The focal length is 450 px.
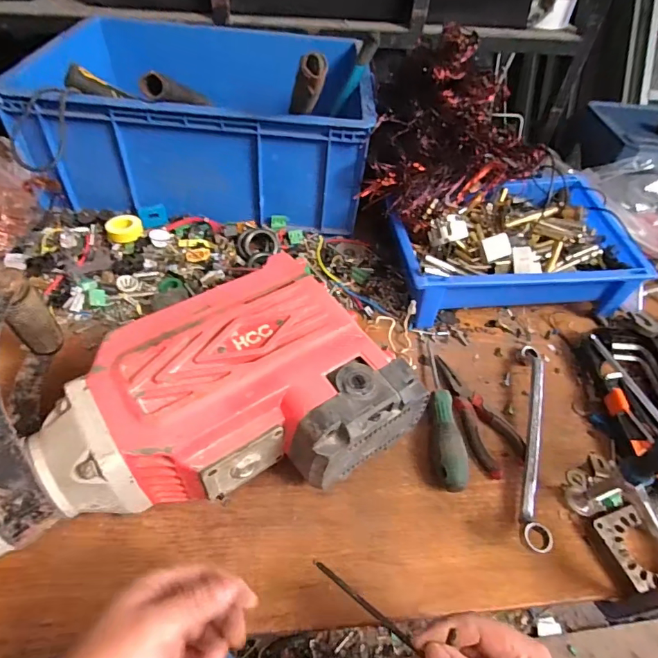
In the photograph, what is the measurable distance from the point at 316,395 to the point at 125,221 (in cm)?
43.6

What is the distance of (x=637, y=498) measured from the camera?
1.273 ft

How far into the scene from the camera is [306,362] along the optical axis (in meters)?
0.396

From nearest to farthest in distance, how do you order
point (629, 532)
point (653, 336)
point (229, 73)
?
point (629, 532), point (653, 336), point (229, 73)

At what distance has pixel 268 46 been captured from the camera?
2.750 ft

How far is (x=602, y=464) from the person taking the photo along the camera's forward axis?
0.484 meters

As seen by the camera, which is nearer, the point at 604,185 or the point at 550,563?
the point at 550,563

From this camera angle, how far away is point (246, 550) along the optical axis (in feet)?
1.287

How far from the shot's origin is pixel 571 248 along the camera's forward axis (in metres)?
0.584

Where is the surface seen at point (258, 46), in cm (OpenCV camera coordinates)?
(-13.3, -53.0, 83.6)

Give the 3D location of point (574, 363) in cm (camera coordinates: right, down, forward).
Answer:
(31.7, 4.5, 57.6)

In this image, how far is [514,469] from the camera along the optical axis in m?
0.470

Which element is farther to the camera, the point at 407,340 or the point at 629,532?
the point at 407,340

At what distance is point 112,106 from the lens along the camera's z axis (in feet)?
1.807

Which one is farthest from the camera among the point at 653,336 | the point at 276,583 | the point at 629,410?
the point at 653,336

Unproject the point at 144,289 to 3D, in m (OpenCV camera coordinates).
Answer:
(-0.244, -0.053, 0.591)

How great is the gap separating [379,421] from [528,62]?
4.706ft

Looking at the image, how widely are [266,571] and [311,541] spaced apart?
0.153ft

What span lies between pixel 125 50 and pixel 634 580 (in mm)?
1064

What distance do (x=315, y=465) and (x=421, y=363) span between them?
0.761 ft

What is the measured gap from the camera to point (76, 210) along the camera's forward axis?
658 millimetres

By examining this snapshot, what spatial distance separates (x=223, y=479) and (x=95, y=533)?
0.129 m

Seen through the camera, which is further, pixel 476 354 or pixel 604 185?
pixel 604 185
